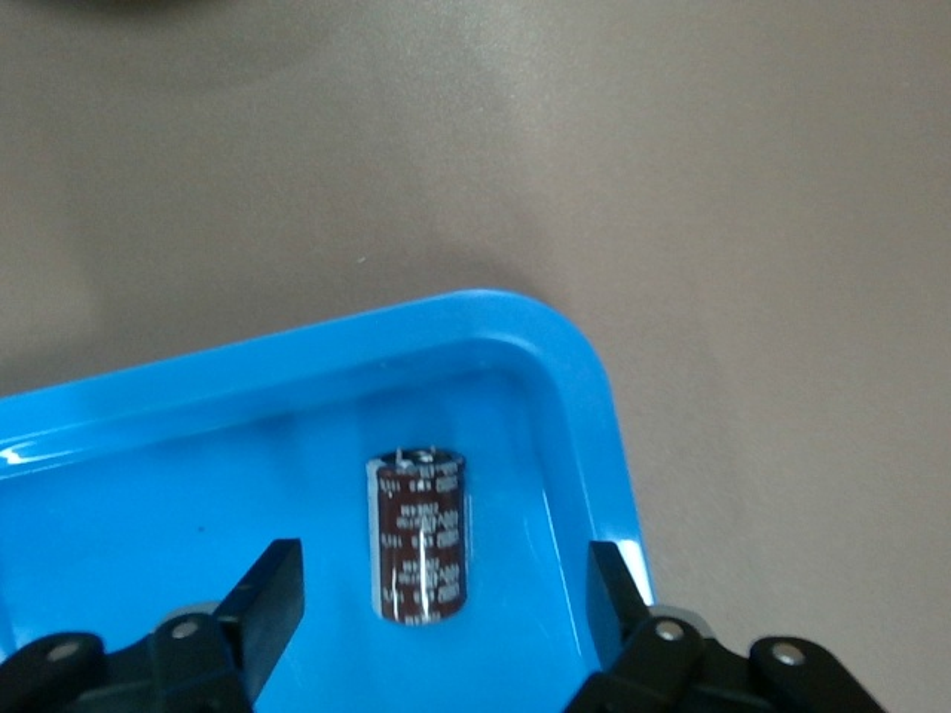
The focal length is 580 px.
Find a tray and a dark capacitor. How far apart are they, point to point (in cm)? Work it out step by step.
Tray: pixel (179, 446), depth ≈ 19.2 cm
Dark capacitor: pixel (421, 536), depth ≈ 17.3 cm
Difference across the image ≈ 8.7 cm
Depth difference = 19.2 - 17.3 = 1.9 cm
Straight-line distance = √(difference across the image² + depth difference²) = √(8.7² + 1.9²) = 8.9 cm
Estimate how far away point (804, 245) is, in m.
0.185
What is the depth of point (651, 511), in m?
0.193
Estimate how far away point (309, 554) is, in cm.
19.5
